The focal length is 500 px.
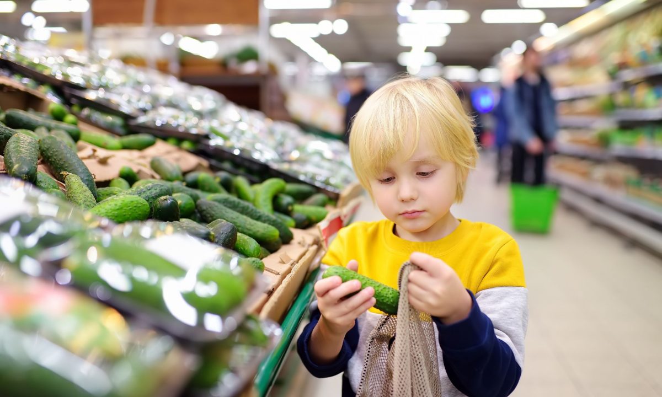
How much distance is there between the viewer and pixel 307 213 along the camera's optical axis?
2.09 metres

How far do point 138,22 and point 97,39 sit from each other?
25.9 inches

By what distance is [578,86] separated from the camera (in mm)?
7734

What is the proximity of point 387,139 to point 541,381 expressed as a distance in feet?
6.23

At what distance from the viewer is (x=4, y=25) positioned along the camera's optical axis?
17.6ft

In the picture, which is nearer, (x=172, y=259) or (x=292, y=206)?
(x=172, y=259)

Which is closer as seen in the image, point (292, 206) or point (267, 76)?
point (292, 206)

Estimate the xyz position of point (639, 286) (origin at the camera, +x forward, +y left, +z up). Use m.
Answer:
(3.75, -2.33, -0.66)

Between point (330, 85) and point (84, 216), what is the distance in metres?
25.8

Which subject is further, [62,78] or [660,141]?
[660,141]

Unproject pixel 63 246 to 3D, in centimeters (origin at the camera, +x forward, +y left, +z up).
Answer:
(67, 36, -7)

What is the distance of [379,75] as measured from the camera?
85.8 feet

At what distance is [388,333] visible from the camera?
104cm

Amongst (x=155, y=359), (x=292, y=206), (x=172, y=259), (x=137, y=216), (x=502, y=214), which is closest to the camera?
(x=155, y=359)

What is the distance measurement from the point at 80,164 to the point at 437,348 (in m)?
1.14

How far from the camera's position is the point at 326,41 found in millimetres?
16812

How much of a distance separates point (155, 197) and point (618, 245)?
5079 millimetres

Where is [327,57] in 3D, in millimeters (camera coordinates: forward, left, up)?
(20875, 151, 5939)

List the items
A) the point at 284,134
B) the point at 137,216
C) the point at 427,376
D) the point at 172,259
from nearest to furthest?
the point at 172,259 → the point at 427,376 → the point at 137,216 → the point at 284,134

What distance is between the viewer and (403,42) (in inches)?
667

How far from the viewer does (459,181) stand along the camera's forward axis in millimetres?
1142

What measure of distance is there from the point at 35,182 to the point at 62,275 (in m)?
0.78

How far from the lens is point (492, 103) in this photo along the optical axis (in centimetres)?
2636
